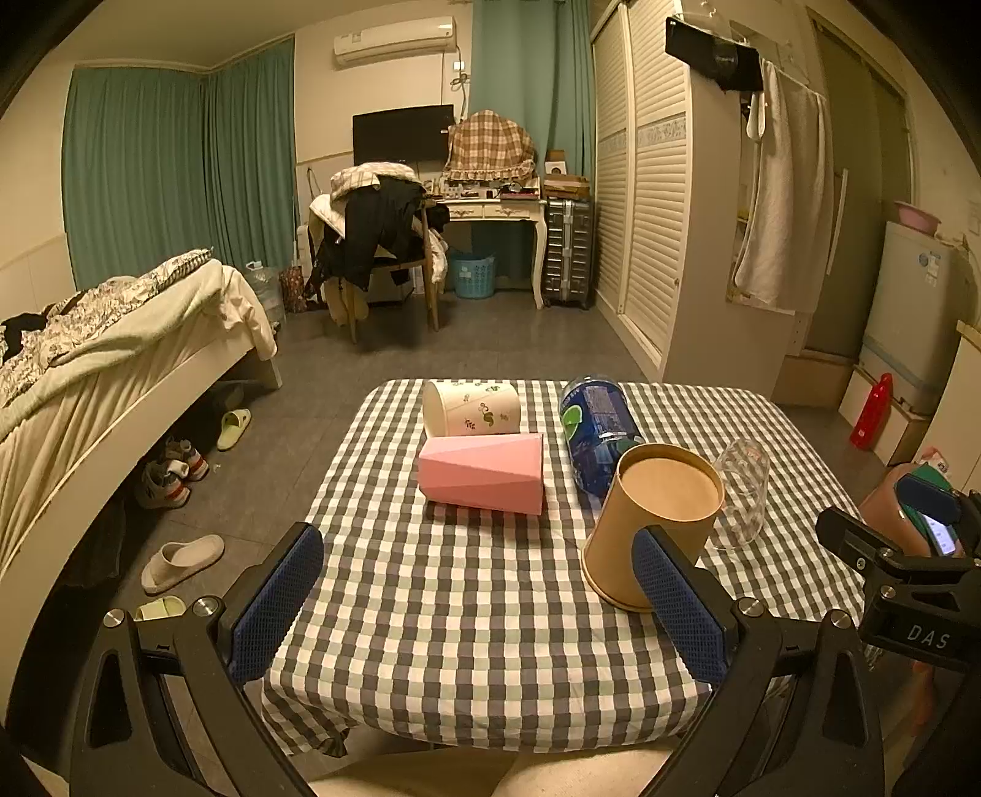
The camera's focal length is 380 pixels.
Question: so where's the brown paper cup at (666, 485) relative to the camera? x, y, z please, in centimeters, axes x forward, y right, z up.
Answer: 21.0, 11.7, -4.1

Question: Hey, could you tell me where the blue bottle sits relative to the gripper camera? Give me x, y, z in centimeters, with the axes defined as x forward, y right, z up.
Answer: 29.7, 9.9, -0.2

